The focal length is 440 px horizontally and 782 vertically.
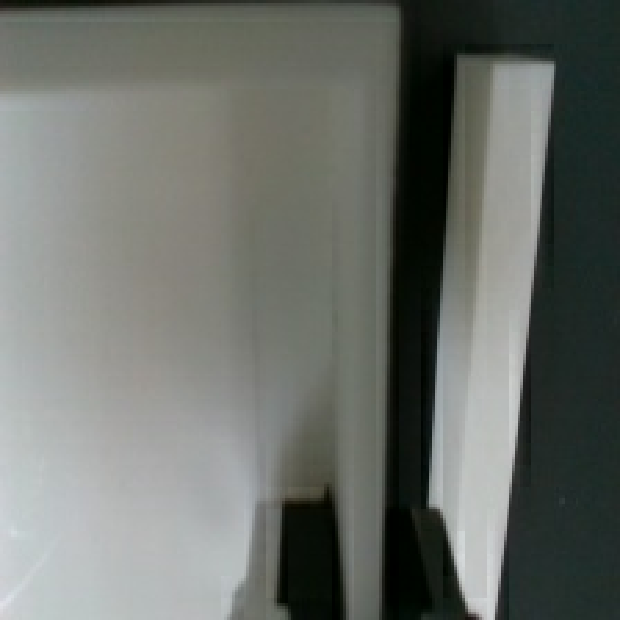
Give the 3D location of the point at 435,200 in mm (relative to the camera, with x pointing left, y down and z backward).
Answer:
(-47, -23, -170)

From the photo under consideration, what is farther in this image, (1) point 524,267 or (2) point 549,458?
(2) point 549,458

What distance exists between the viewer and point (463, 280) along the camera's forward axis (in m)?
0.160

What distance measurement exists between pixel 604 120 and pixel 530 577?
0.404 ft

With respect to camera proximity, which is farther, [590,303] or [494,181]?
[590,303]

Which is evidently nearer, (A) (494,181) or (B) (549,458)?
(A) (494,181)

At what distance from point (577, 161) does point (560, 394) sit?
0.059 m

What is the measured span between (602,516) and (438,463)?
0.094 metres

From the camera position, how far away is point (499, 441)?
16.1 centimetres

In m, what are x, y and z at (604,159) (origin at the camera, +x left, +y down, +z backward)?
(-0.118, -0.033, -0.177)

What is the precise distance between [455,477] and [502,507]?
1.8cm

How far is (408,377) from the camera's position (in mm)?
174

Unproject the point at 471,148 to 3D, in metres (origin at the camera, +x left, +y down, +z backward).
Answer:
(-0.055, -0.031, -0.153)

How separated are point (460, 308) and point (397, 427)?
37mm

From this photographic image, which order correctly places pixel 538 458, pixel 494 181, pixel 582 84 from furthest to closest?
1. pixel 538 458
2. pixel 582 84
3. pixel 494 181

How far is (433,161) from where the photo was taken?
168mm

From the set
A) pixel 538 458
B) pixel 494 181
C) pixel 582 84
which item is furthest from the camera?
pixel 538 458

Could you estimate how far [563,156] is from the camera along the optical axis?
17.6 cm

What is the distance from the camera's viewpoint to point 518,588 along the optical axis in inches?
8.45

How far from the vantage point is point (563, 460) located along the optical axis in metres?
0.204

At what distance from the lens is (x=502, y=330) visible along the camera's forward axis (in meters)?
0.153

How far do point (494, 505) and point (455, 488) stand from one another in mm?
14

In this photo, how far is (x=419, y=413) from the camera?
0.586 feet
